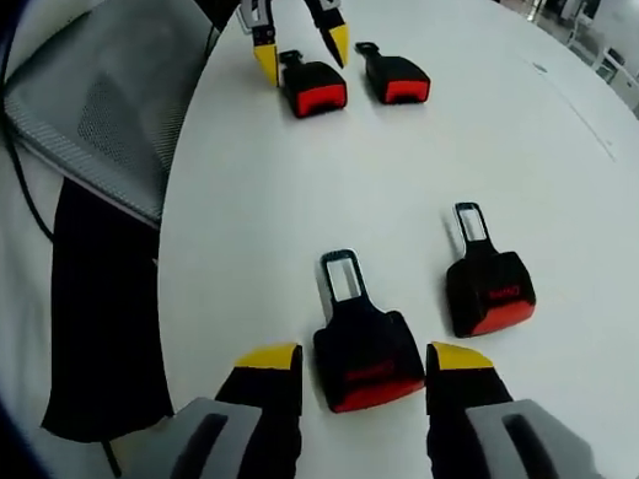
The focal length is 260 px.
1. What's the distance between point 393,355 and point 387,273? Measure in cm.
They're about 6 centimeters apart.
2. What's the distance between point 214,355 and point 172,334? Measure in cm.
They're about 3 centimeters apart.
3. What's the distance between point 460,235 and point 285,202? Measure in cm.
They're about 13 centimeters apart.
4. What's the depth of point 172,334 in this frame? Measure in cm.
Close to 14 centimeters.
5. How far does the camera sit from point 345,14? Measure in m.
I'd say 0.36 meters.
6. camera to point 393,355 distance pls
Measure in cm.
Close to 11 centimeters.
